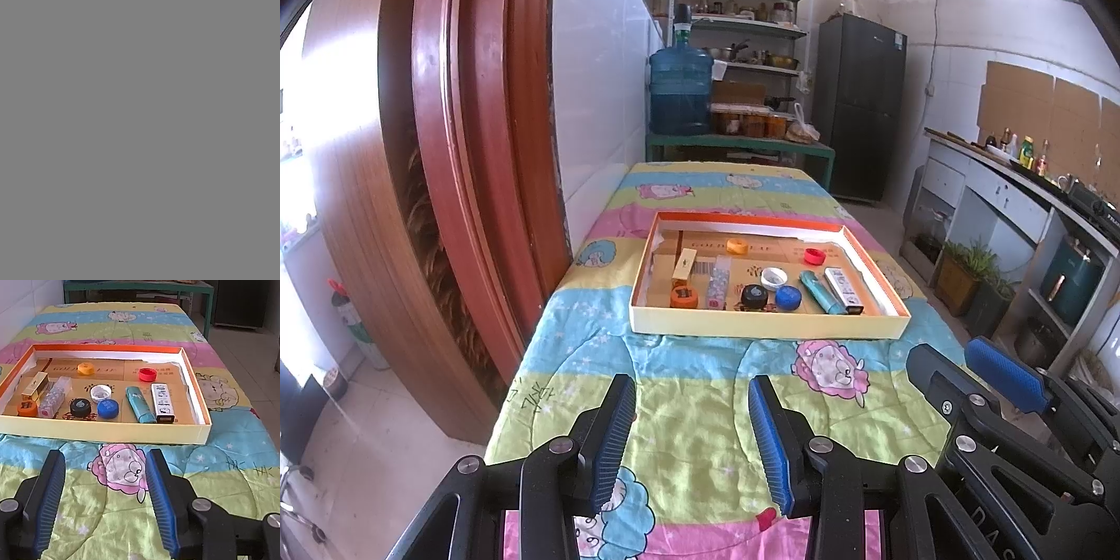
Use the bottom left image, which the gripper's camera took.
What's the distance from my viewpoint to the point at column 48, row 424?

Close to 11.6in.

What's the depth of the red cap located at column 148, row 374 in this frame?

I'd estimate 17.1in.

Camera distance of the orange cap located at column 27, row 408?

Maybe 13.0in.

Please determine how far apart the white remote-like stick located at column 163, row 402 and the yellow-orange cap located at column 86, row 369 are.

Somewhere around 6.0in.

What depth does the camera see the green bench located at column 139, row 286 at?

About 46.6in.

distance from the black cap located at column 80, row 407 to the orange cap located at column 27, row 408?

It's about 3.0in.

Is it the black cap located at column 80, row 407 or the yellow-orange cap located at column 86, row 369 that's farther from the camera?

The yellow-orange cap is the farther one.

